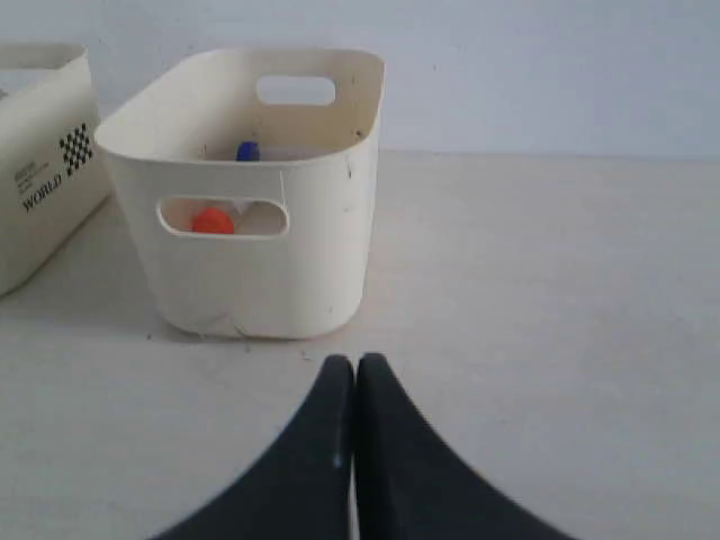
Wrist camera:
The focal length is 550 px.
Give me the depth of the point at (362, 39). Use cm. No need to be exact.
Somewhere near 61 cm.
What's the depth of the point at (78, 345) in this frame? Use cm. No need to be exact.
I'd say 40 cm.
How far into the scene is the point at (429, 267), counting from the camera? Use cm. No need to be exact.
Its depth is about 47 cm.
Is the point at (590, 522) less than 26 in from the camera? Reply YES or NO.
YES.
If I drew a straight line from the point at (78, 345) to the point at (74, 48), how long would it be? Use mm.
Looks like 303 mm.
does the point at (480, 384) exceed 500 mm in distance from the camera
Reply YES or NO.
NO.
